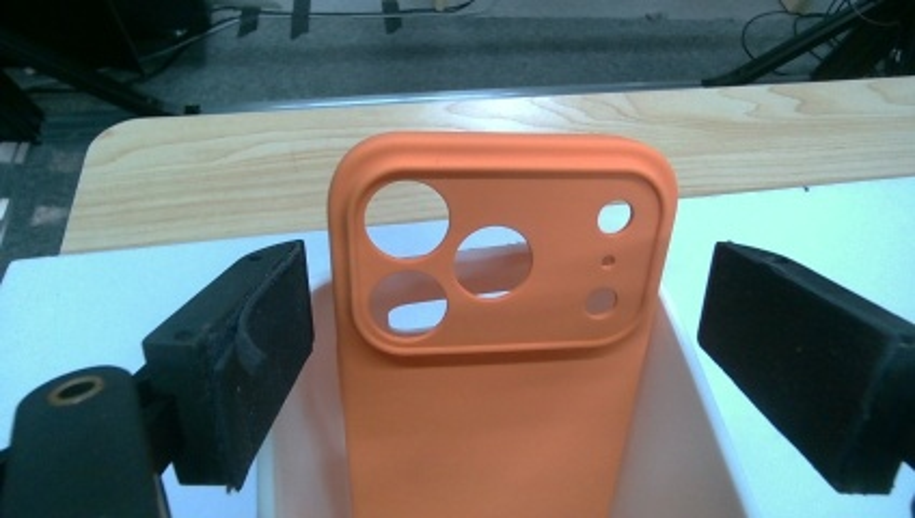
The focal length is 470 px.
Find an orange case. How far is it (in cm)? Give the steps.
Location: (490, 400)
Edge pixels: (337, 325), (648, 325)
Size in pixels = 648 - 337 = 311 px
Physical size: about 6.2 cm
Depth = focal length * physical size / size in pixels = 470 * 6.2 / 311 = 9.4 cm
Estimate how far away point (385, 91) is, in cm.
123.5
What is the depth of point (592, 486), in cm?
11.6
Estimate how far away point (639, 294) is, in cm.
9.0
